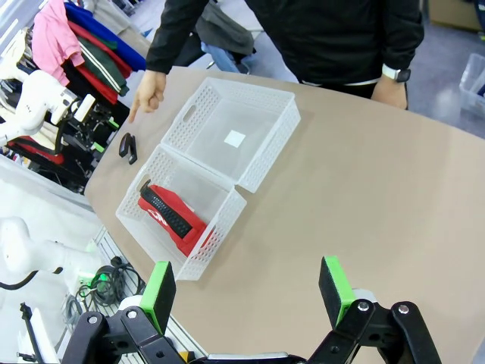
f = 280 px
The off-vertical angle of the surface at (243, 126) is 89°.
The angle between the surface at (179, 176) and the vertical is 89°.
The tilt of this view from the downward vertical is 39°.
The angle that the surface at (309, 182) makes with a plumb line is 90°.
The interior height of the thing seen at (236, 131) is 71 millimetres.
